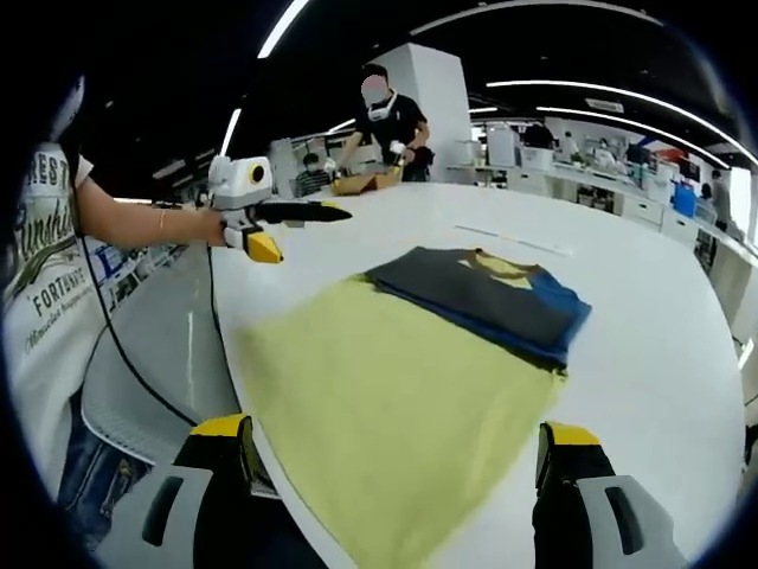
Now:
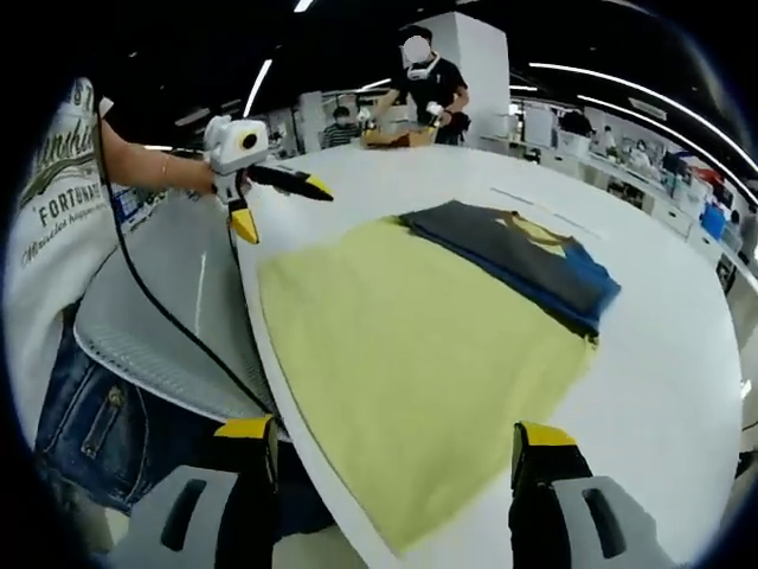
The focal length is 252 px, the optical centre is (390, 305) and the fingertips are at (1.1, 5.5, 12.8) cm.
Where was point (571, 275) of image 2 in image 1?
[536, 308]
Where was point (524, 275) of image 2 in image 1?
[486, 319]
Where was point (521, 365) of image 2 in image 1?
[485, 413]
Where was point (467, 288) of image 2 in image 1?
[430, 342]
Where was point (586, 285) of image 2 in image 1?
[553, 315]
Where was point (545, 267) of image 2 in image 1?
[509, 304]
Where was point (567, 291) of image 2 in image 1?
[532, 326]
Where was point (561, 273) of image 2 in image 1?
[526, 307]
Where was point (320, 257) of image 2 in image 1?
[292, 327]
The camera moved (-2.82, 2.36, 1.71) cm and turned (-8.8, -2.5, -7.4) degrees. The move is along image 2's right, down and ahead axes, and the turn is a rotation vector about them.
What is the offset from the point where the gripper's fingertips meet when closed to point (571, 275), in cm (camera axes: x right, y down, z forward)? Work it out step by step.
Same point in image 1: (536, 308)
Lens distortion: too large to triangulate
Estimated depth ≈ 25.5 cm
Right of the camera ≈ 22.7 cm
Down from the camera ≈ -3.8 cm
Offset = (right, down, depth) - fingertips = (22.7, -3.8, 25.5) - (1.1, 5.5, 12.8) = (21.6, -9.3, 12.7) cm
Between the fingers? no
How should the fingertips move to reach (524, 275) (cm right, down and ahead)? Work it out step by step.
Same point in image 1: (486, 319)
Lens distortion: too large to triangulate
Estimated depth ≈ 26.1 cm
Right of the camera ≈ 15.5 cm
Down from the camera ≈ -3.5 cm
Offset = (right, down, depth) - fingertips = (15.5, -3.5, 26.1) - (1.1, 5.5, 12.8) = (14.4, -9.0, 13.3) cm
Between the fingers? no
